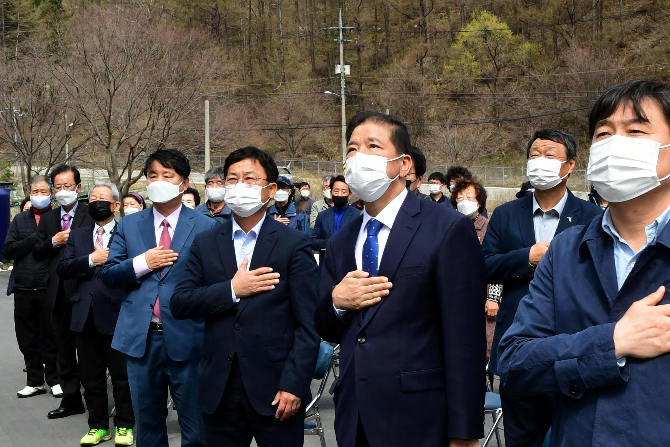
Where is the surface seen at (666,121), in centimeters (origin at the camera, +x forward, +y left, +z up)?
(225, -90, 28)

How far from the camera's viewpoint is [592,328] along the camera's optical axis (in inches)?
81.7

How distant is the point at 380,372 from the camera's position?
3.08 meters

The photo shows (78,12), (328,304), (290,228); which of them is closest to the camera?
(328,304)

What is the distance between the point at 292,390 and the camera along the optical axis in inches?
158

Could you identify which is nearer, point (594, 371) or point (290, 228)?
point (594, 371)

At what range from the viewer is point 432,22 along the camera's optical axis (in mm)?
74801

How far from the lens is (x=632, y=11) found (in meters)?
64.3

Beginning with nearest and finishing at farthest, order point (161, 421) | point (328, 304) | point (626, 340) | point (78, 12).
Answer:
point (626, 340), point (328, 304), point (161, 421), point (78, 12)

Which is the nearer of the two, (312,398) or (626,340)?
(626,340)

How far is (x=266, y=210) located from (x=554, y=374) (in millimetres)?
2710

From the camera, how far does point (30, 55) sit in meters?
37.9

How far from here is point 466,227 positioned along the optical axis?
318cm

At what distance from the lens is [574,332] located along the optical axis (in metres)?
2.20

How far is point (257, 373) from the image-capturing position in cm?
412

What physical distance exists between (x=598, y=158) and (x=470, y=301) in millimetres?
977

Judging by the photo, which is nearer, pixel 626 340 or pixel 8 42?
pixel 626 340

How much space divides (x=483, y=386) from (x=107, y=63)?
3308 cm

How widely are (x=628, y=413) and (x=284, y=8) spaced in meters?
80.0

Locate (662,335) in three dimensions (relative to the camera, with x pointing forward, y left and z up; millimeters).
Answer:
(1954, -782, -266)

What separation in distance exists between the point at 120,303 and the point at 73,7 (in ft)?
184

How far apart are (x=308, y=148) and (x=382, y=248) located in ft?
203

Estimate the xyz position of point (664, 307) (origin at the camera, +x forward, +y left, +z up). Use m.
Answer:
(1.97, -0.79, -0.20)
